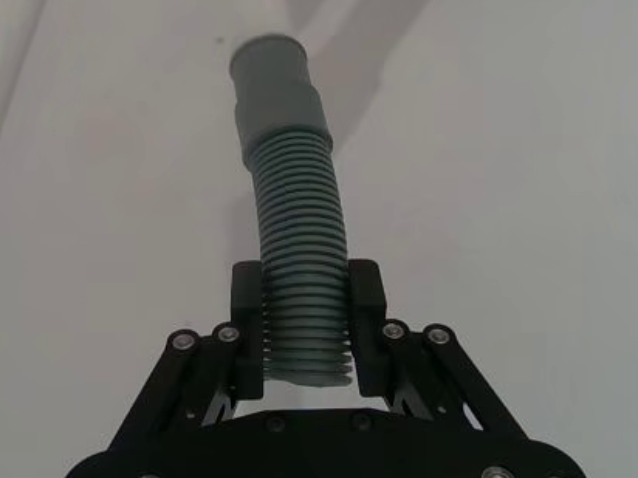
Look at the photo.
### For the spot at pixel (x=360, y=124) and the spot at pixel (x=305, y=283), how much farther from the camera is the first? Measure in mm. No need to be exact. Leave out the unit.
112

### For the spot at pixel (x=2, y=157) and the spot at pixel (x=369, y=203), how much farther from the camera is the first? Measure in mm. No need to be exact. Leave out the unit.
50

### For the spot at pixel (x=516, y=14) and the spot at pixel (x=607, y=198), how much farther from the camera is the first? Measure in mm. No need to be exact. Leave out the unit.
41

### Find the distance between the spot at pixel (x=360, y=124) and the spot at pixel (x=2, y=157). Measure in mm. No need to be exact. Leave out the unit.
189

### What's the depth of the spot at pixel (x=87, y=280) in this frame? Measure in mm. No need to be exact. Leave out the unit.
272

